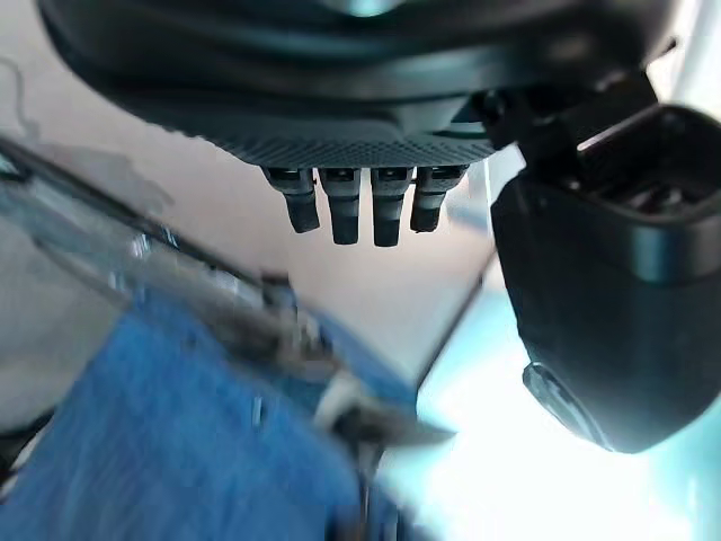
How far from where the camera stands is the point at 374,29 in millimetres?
41

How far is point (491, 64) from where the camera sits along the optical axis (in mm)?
44

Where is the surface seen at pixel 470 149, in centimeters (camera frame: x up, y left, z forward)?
(2.7, -1.9, 6.9)

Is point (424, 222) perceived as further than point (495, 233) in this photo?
Yes

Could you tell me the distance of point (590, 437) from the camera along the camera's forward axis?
7.8 cm

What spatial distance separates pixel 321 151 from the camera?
0.07m

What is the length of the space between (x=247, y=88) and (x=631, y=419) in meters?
0.09

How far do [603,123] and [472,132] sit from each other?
0.066 feet

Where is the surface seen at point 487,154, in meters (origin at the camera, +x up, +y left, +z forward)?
(0.027, -0.023, 0.072)

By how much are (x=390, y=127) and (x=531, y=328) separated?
2.00 inches

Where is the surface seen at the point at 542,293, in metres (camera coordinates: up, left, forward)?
(-0.002, -0.032, 0.066)

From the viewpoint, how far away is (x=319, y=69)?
4.5cm

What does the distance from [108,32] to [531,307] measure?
0.08m

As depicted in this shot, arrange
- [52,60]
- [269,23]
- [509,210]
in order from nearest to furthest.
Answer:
[269,23], [509,210], [52,60]

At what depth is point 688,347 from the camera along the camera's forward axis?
5.2 cm

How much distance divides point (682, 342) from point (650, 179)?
25mm

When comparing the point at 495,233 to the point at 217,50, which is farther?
the point at 495,233

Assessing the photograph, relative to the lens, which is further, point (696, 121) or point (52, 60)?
point (52, 60)

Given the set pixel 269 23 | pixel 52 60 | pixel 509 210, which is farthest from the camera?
pixel 52 60

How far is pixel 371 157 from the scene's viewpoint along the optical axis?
7.4cm

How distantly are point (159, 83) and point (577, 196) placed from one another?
62 millimetres

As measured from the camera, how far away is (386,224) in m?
0.20

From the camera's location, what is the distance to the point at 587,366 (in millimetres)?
66
